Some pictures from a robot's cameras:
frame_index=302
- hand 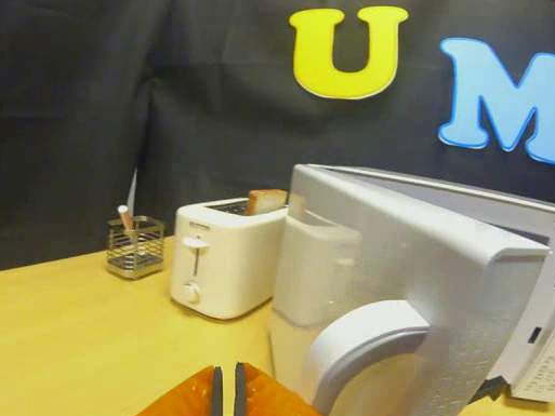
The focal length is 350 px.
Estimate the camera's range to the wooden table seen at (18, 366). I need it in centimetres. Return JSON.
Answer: {"value_cm": 26.2}
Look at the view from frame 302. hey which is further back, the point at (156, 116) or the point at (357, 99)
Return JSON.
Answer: {"value": "point at (156, 116)"}
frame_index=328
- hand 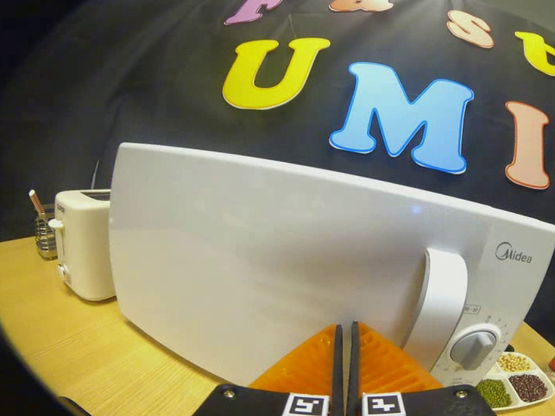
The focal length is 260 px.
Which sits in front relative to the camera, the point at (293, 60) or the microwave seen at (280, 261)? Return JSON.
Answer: {"value": "microwave seen at (280, 261)"}
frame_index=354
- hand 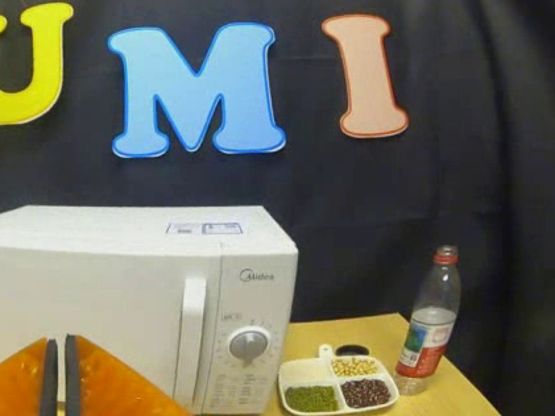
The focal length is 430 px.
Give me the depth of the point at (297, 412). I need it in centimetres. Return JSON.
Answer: {"value_cm": 43.4}
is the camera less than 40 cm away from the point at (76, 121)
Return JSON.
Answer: {"value": false}
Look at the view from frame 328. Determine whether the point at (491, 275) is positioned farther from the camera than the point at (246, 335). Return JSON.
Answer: {"value": false}
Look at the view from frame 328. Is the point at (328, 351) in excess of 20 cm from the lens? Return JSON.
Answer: {"value": false}
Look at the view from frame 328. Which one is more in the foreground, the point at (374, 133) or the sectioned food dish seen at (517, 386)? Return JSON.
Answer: {"value": "sectioned food dish seen at (517, 386)"}
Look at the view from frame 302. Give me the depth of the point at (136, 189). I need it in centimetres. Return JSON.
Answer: {"value_cm": 103.5}
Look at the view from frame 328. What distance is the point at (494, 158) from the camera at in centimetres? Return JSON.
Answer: {"value_cm": 44.4}
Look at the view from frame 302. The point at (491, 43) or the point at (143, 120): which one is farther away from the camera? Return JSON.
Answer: {"value": "point at (143, 120)"}
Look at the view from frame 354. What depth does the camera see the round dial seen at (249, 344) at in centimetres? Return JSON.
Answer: {"value_cm": 38.0}
